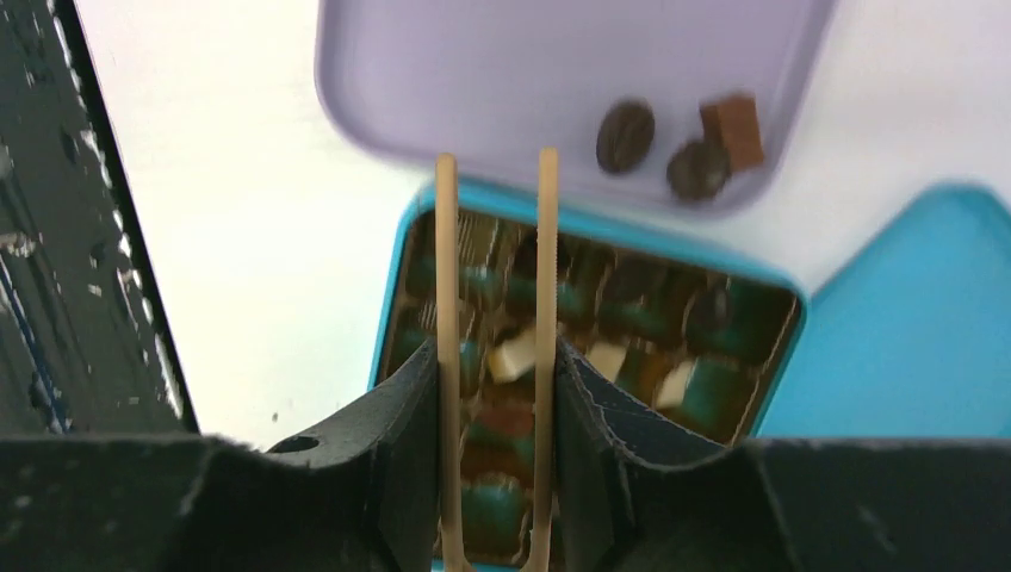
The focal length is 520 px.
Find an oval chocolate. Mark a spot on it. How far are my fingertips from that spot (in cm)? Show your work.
Where the fingertips would meet: at (497, 346), depth ≈ 15.0 cm
Oval chocolate: at (626, 134), depth ≈ 23.6 cm
Ahead = object depth - fingertip depth = 23.6 - 15.0 = 8.6 cm
Right of the fingertips ≈ 5.8 cm
Down from the fingertips ≈ -8.7 cm
Straight-line distance = √(ahead² + right² + down²) = √(8.6² + 5.8² + (-8.7)²) = 13.5 cm
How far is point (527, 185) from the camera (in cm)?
25.0
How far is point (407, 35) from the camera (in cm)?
22.7
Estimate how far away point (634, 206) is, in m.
0.258
